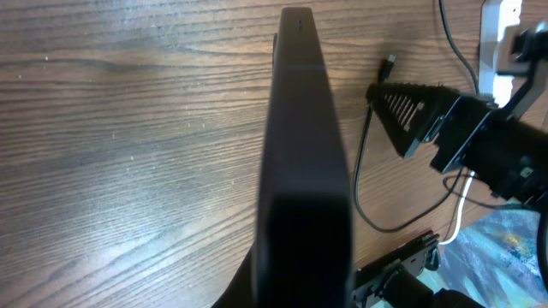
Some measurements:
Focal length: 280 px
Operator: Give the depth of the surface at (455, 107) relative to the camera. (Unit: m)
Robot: 0.228 metres
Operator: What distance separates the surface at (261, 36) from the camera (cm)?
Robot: 25.0 centimetres
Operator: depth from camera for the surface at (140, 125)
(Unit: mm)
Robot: 225 millimetres
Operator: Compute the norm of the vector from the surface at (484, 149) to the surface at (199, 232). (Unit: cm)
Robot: 27.3 centimetres
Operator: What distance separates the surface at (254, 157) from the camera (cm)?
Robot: 29.0 centimetres
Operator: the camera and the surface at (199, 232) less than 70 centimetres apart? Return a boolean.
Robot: true
